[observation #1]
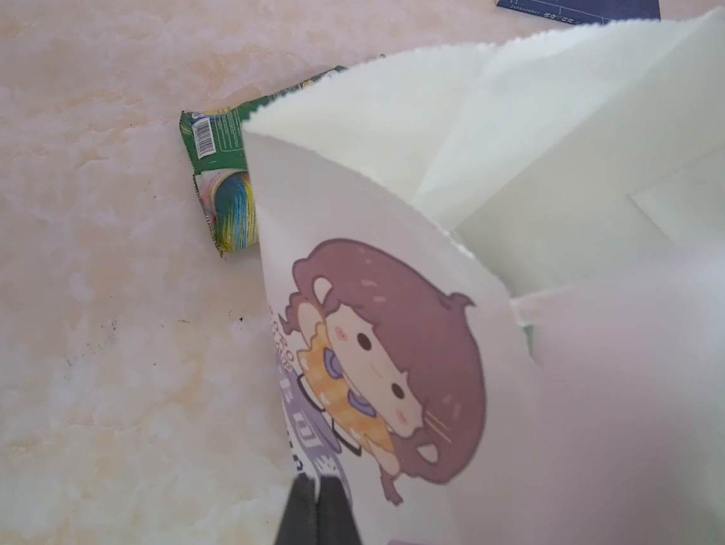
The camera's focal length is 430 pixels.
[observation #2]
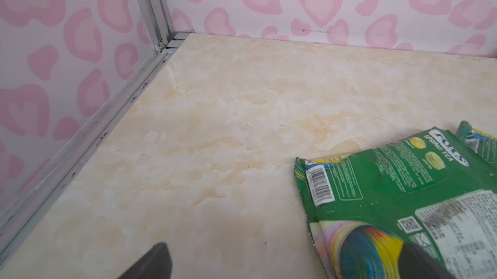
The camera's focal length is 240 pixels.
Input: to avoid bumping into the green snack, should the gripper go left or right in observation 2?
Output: Left
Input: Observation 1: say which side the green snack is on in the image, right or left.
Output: Left
